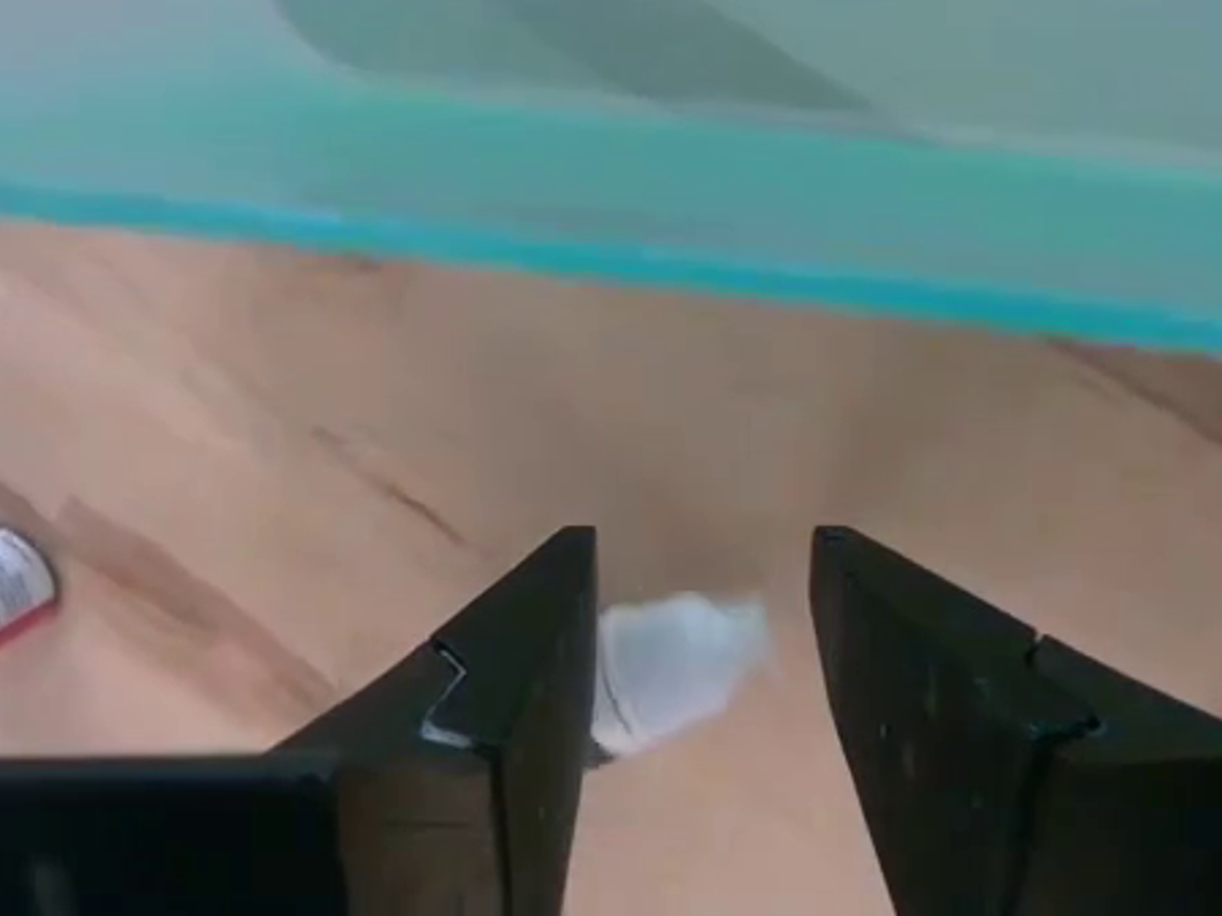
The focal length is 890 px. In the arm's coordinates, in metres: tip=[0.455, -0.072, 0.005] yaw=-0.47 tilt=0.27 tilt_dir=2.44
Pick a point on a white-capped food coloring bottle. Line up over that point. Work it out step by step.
White-capped food coloring bottle: pixel (676, 657)
Going straight down, the gripper lands at: (734, 544)
Error right in the picture ≈ -0.007 m
Error up in the picture ≈ -0.015 m
Picture right, in the arm's axes = (cos(yaw), sin(yaw)) = (cos(-0.47), sin(-0.47)) = (0.892, -0.453)
Picture up, in the arm's axes = (-sin(yaw), cos(yaw)) = (0.453, 0.892)
Move = error right × picture right + error up × picture up = -0.007 × (0.892, -0.453) + (-0.015) × (0.453, 0.892) = (-0.013, -0.010) m
New position = tip + move = (0.455, -0.072) + (-0.013, -0.010) = (0.442, -0.082) m
Length of the move = √((-0.013)² + (-0.010)²) = 0.016 m
Lined up to begin with (within 0.02 m)? 0.016 < 0.02, so yes
